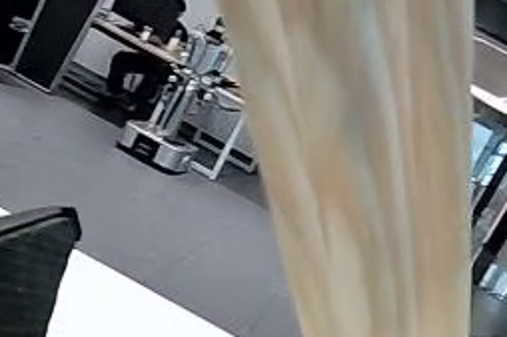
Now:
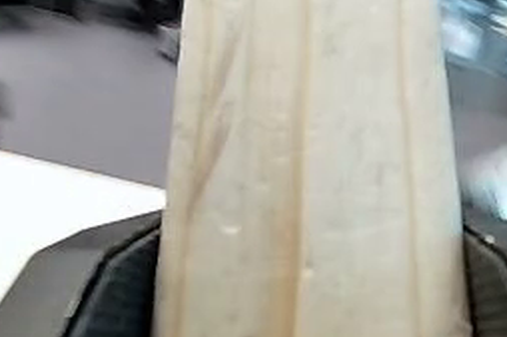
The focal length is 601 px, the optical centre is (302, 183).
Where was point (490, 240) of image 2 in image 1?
moved
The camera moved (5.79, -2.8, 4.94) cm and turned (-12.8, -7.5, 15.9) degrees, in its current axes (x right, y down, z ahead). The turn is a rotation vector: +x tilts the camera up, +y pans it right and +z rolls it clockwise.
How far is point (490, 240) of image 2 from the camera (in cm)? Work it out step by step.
Match in image 1: it moved, so can't triangulate
Depth by eye ~ 7.3 cm
